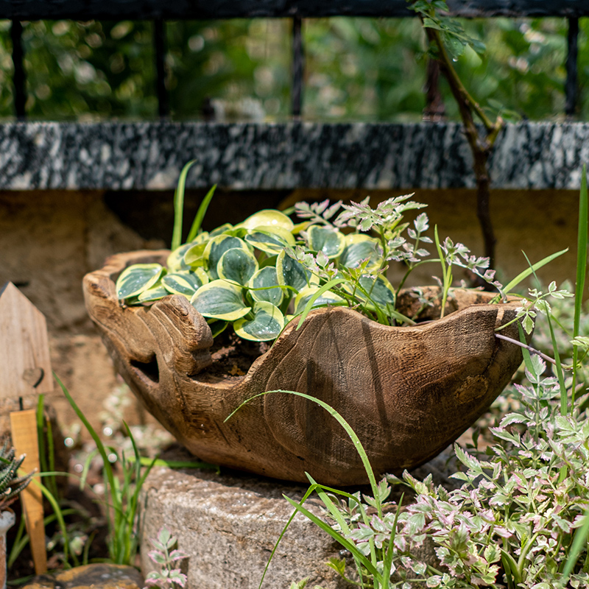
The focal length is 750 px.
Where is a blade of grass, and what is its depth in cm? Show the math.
Location: (106, 470)
Edge pixels: (54, 372), (122, 562)
Size in pixels = sqrt((122 - 54)**2 + (562 - 372)**2) = 202 px
Physical size ~ 20.4 cm
Distance from the camera = focal length * physical size / size in pixels = 750 * 20.4 / 202 = 75.7 cm
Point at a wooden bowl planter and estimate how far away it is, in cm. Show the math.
Location: (319, 365)
Edge pixels: (116, 368), (499, 392)
Size in pixels = sqrt((499 - 116)**2 + (392 - 368)**2) = 384 px
Physical size ~ 31.4 cm
Distance from the camera = focal length * physical size / size in pixels = 750 * 31.4 / 384 = 61.3 cm
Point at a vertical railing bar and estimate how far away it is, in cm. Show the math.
Location: (160, 68)
Edge pixels: (157, 18), (163, 118)
Size in pixels = sqrt((163 - 157)**2 + (118 - 18)**2) = 100 px
Physical size ~ 11.8 cm
Distance from the camera = focal length * physical size / size in pixels = 750 * 11.8 / 100 = 88.5 cm
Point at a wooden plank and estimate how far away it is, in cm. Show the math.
Location: (32, 490)
Edge pixels: (22, 411), (41, 573)
Size in pixels = sqrt((41 - 22)**2 + (573 - 411)**2) = 163 px
Physical size ~ 16.3 cm
Distance from the camera = focal length * physical size / size in pixels = 750 * 16.3 / 163 = 75.0 cm
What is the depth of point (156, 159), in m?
0.853
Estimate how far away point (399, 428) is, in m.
0.609
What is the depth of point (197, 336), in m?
0.605
